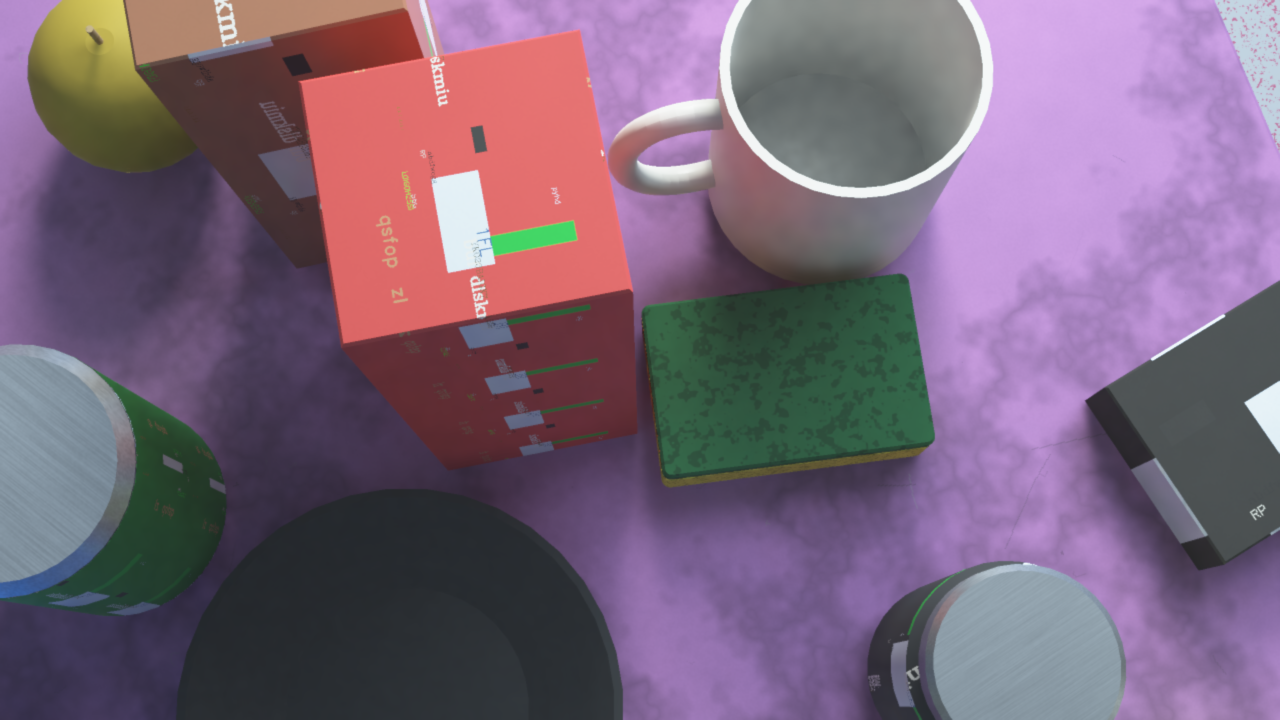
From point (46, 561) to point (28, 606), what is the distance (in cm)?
12.0

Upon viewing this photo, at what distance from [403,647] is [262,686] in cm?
4.9

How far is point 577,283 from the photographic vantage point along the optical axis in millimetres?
367

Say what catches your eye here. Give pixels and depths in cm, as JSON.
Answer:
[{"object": "box", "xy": [478, 247], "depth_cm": 36.9}, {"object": "mug", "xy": [827, 126], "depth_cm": 58.5}]

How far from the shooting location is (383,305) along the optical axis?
14.43 inches

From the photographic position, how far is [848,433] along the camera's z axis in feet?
1.764

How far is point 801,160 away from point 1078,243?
0.348 ft

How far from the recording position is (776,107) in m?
0.587

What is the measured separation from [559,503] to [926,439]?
0.428ft

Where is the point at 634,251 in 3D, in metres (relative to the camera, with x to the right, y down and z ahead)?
(-0.002, -0.040, 0.580)

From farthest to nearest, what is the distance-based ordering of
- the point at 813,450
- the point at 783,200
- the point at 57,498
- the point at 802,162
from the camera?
the point at 802,162 > the point at 813,450 > the point at 783,200 > the point at 57,498

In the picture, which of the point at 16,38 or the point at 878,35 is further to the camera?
the point at 16,38

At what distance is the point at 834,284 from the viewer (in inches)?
21.60

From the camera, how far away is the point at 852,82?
0.589 m

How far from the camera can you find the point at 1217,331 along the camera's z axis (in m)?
0.545

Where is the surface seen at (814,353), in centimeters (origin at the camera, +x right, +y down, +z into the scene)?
(6.0, -0.2, 54.3)

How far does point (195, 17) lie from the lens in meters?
0.397

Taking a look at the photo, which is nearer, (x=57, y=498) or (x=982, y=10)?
(x=57, y=498)
